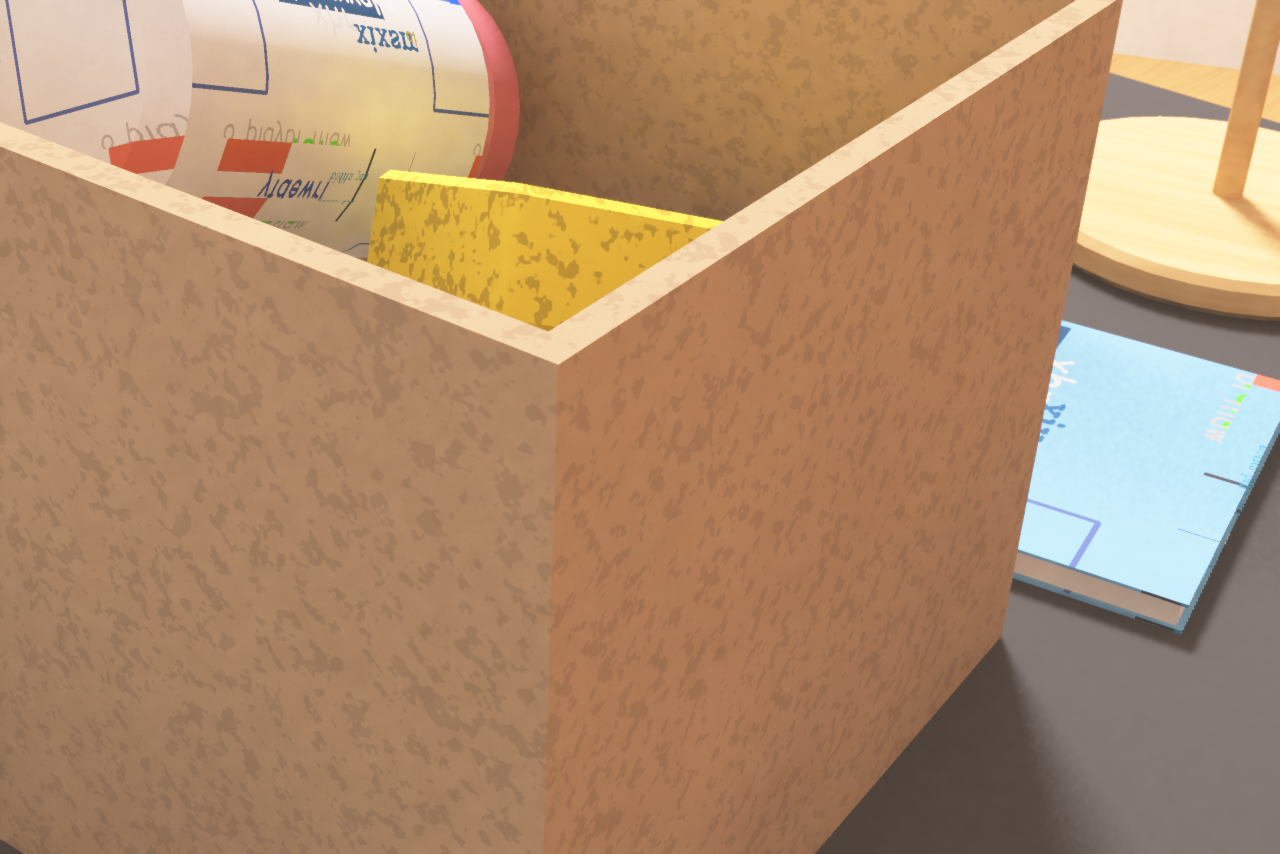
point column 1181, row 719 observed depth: 45.5 centimeters
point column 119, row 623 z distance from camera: 33.7 centimeters
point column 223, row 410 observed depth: 29.3 centimeters
